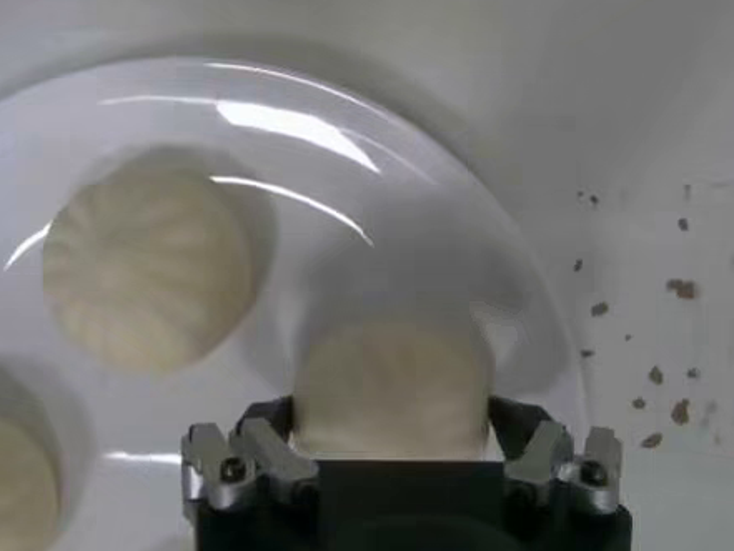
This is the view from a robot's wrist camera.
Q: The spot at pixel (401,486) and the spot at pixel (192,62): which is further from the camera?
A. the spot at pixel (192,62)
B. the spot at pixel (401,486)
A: A
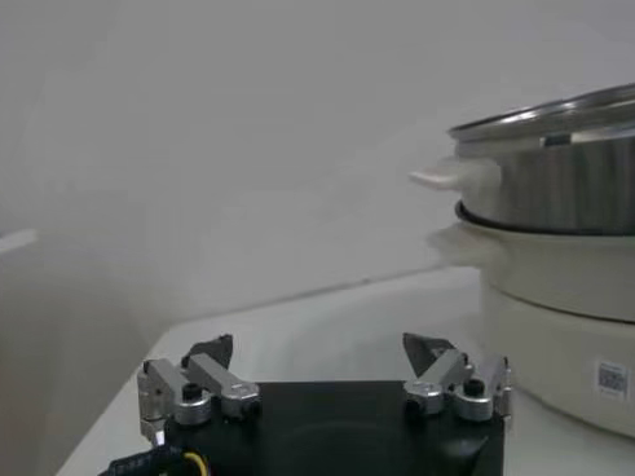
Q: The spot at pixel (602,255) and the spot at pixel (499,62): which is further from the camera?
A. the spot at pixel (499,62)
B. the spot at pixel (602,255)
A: A
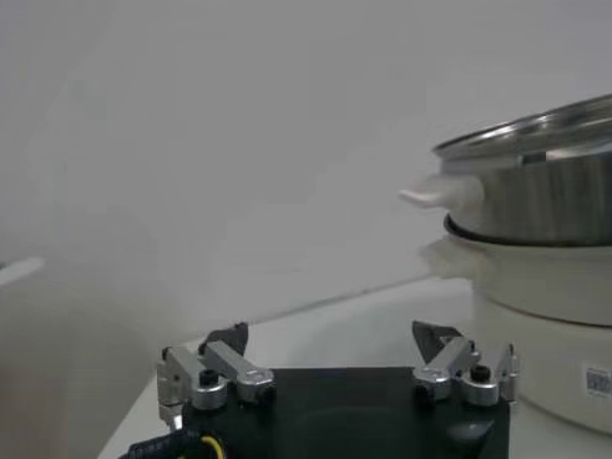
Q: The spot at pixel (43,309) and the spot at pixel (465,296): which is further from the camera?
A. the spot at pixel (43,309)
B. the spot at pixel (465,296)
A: A
